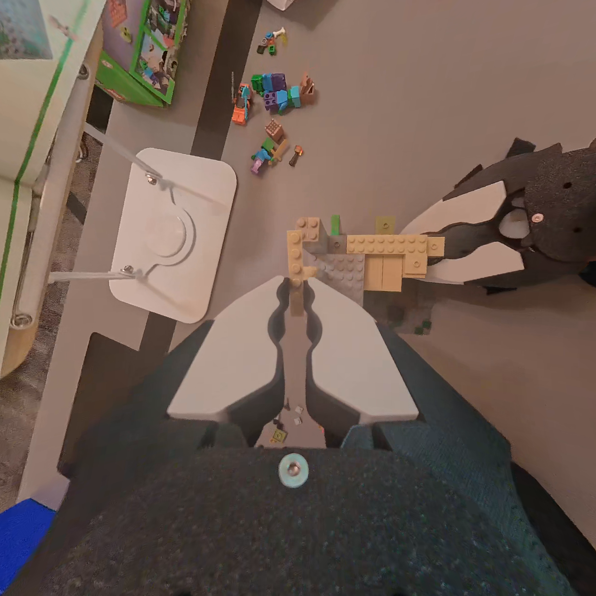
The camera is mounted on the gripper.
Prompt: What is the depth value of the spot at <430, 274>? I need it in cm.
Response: 23.2 centimetres

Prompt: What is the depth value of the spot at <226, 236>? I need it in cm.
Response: 34.3 centimetres

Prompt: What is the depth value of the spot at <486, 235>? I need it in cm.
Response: 27.7 centimetres

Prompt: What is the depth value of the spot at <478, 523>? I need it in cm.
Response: 4.3 centimetres

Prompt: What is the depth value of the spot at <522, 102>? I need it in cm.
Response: 26.7 centimetres

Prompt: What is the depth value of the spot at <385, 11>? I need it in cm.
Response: 29.1 centimetres

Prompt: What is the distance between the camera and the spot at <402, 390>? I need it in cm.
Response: 7.0 centimetres

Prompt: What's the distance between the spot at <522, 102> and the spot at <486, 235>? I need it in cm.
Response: 14.3 centimetres

